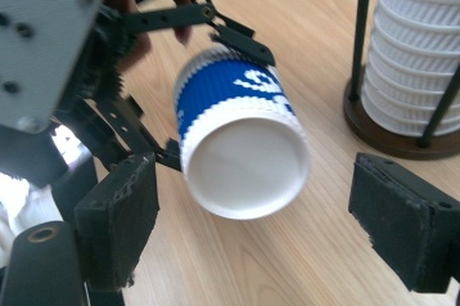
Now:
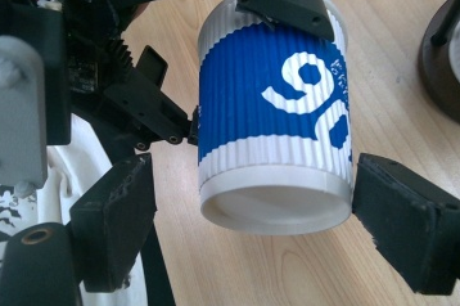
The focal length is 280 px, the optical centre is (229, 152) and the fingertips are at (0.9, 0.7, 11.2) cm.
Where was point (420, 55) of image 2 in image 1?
[345, 110]
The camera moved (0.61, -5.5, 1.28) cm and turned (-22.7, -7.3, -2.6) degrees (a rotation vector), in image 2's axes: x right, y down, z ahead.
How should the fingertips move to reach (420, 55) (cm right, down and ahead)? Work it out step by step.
Match in image 1: (345, 110)
Lens distortion: small
Without the rotation = (345, 110) rotated by (22.7, 7.3, 2.6) degrees = (418, -18)
Parallax in y = -18 - 55 = -73 px
Pixels from centre = -18 - 152 = -170 px
Depth = (focal length × move down - pixels from centre × move ahead) / parallax = (280 × (-5.5) - (-170) × 1.28) / (-73) = (-1540 - (-217.6)) / (-73) = -1322.4 / (-73) = 18.1 cm
Right of the camera ≈ 12.5 cm
Down from the camera ≈ -6.3 cm
From the fingertips = (right, down, depth) - fingertips = (12.5, -6.3, 18.1) - (0.9, 0.7, 11.2) = (11.6, -7.0, 6.9) cm
Between the fingers? no
